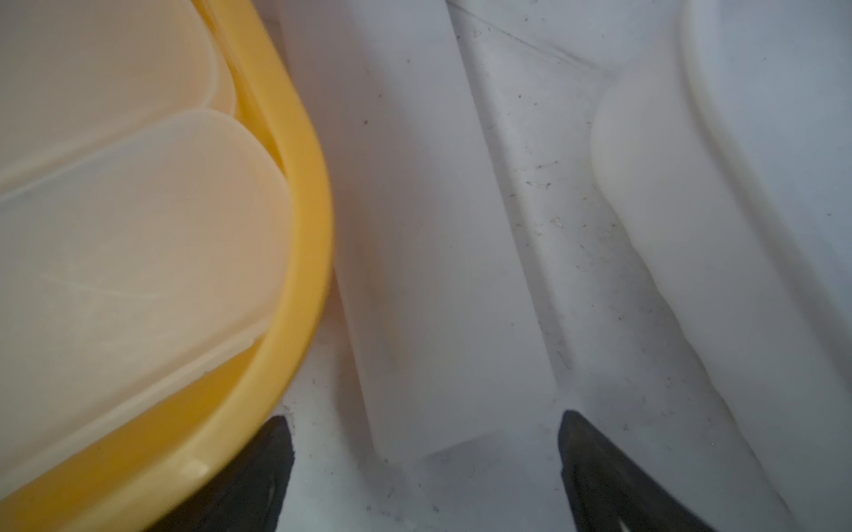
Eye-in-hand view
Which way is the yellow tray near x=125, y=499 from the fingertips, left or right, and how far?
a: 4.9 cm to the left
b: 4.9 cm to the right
a
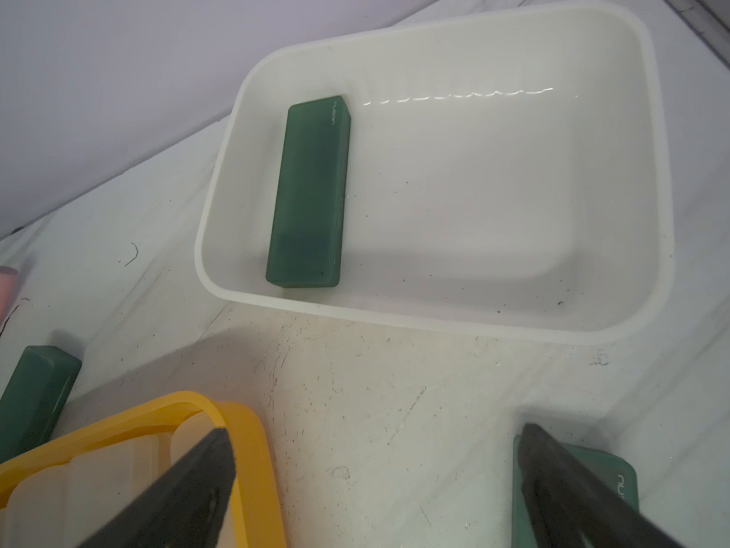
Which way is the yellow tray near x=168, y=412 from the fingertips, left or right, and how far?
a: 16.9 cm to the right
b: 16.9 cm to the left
b
